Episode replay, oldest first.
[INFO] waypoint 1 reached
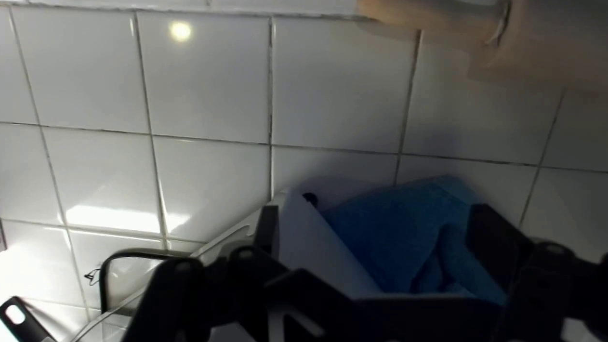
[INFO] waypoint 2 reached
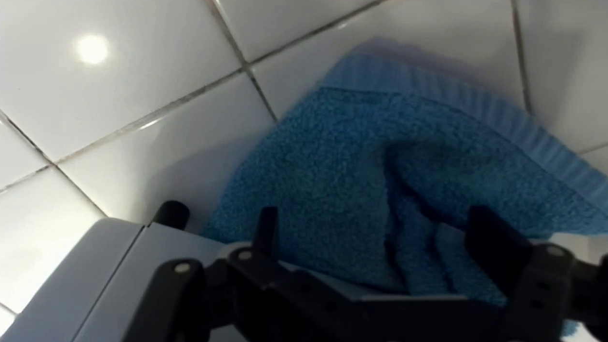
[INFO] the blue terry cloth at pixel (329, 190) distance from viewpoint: 6in
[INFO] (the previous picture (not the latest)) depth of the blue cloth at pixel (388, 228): 12in
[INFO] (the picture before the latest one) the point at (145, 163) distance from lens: 13in
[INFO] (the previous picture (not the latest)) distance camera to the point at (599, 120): 11in
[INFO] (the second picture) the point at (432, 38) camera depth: 6in
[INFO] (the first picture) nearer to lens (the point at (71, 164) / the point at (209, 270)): The point at (209, 270)
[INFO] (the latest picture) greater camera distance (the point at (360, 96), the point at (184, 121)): The point at (184, 121)
